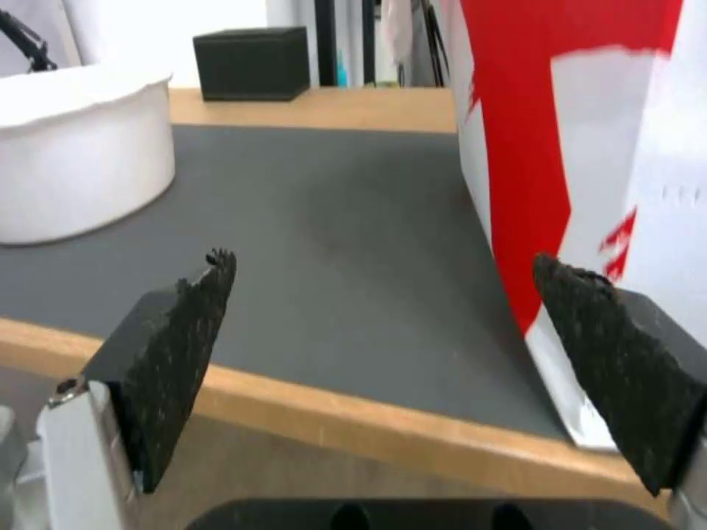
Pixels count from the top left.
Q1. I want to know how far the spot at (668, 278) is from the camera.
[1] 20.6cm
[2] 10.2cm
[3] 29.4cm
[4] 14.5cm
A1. 4

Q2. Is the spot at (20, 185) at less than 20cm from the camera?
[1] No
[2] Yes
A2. 1

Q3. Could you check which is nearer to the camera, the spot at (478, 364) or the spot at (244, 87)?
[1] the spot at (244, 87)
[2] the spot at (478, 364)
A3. 2

